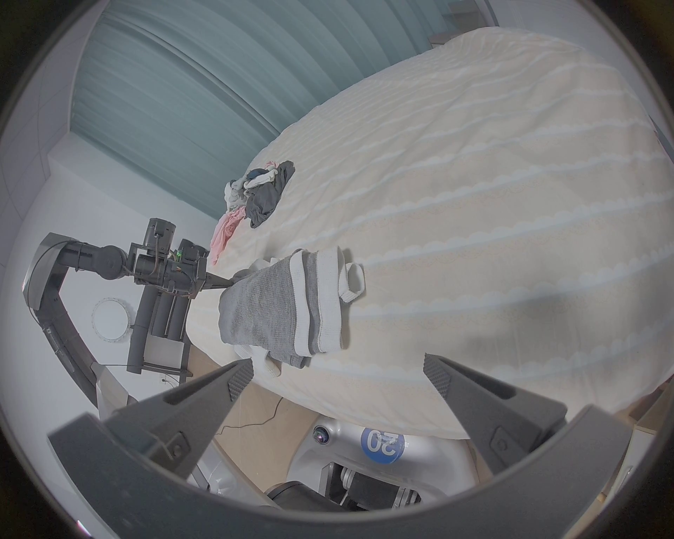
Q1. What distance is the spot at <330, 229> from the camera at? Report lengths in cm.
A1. 34.8 cm

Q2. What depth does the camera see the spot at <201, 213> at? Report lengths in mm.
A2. 2070 mm

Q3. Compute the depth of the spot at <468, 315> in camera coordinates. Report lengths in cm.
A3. 16.5 cm

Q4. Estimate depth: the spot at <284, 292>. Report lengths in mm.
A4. 275 mm

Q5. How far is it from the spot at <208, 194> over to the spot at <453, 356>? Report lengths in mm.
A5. 2608 mm

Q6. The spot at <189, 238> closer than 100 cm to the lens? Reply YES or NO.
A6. NO

